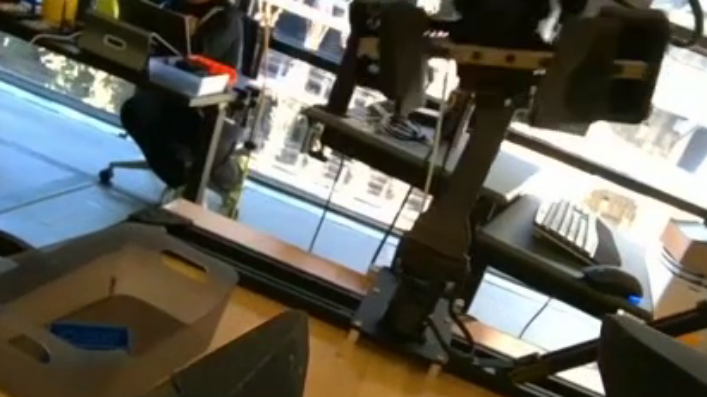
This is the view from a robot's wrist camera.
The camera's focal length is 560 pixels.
- From where this photo was taken, how far away is pixel column 694, row 138?
- roughly 3.26 meters
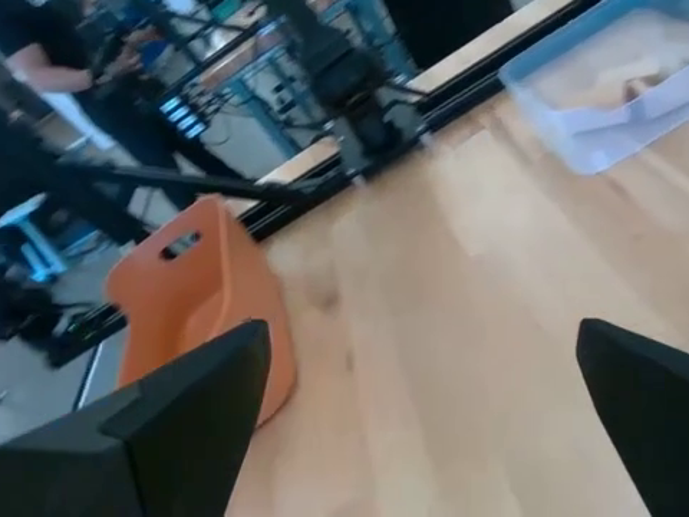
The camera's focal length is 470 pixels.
- From where this photo was taken, how far away is pixel column 445, row 264?
- roughly 0.44 meters
